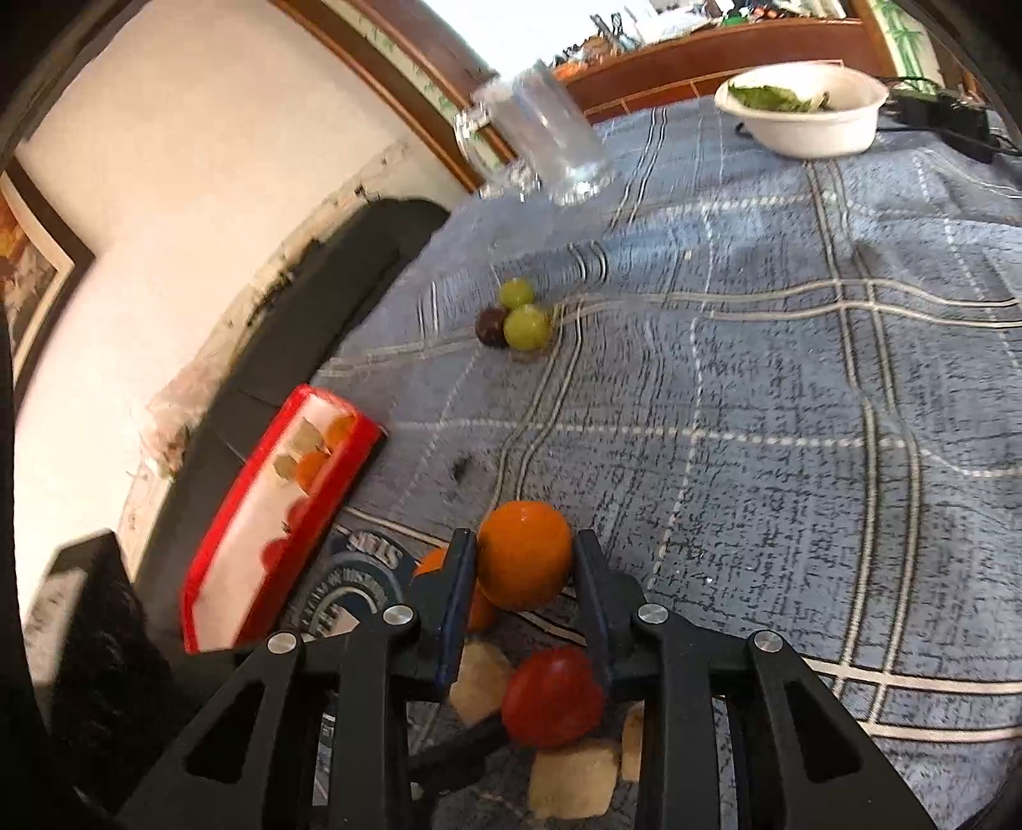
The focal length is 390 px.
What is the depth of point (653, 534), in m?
0.129
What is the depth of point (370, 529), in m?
0.225
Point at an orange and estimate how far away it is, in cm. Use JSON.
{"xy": [523, 565], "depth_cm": 10.8}
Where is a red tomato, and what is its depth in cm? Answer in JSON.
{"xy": [551, 704], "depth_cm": 9.1}
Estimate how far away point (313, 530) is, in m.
0.240
